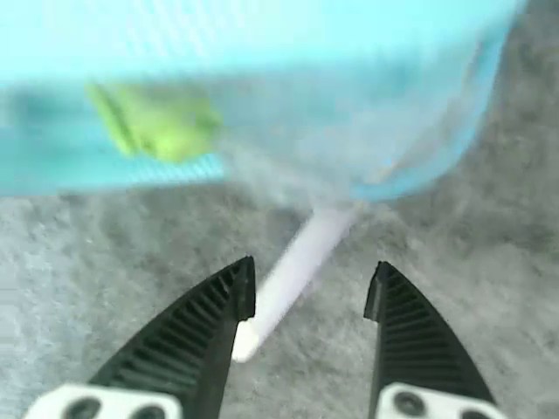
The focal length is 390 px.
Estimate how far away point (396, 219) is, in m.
0.134
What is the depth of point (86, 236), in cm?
15.1
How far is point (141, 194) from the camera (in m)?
0.143
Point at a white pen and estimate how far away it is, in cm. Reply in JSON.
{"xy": [293, 270], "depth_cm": 14.3}
